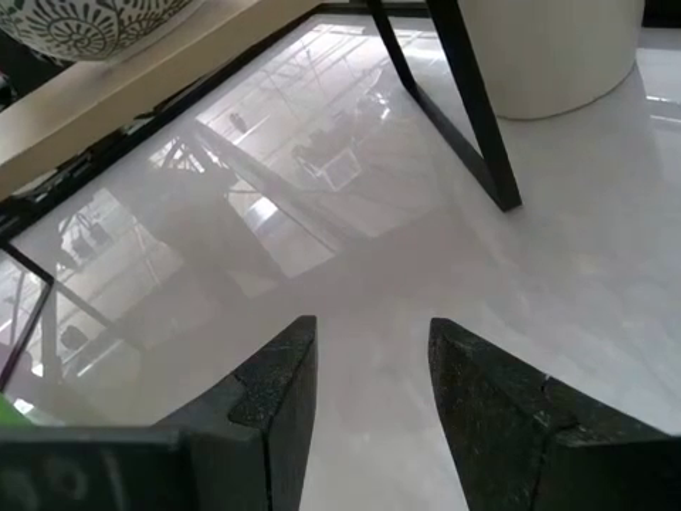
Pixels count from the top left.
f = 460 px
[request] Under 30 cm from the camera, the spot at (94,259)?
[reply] No.
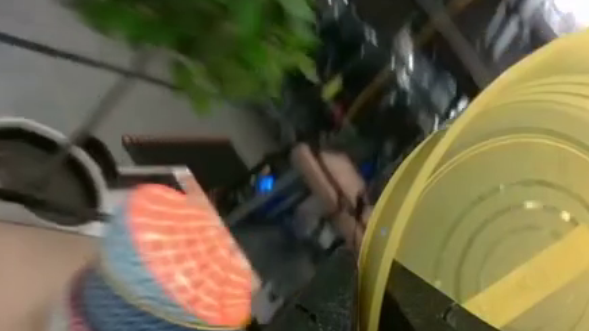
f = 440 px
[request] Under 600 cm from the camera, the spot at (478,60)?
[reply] Yes.
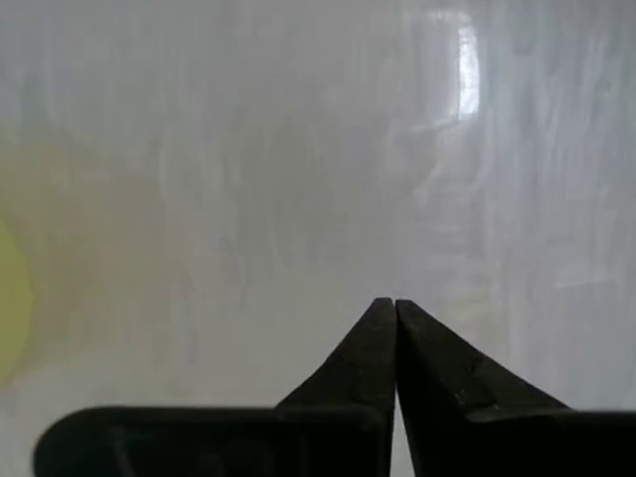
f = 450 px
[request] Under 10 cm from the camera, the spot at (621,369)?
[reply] No.
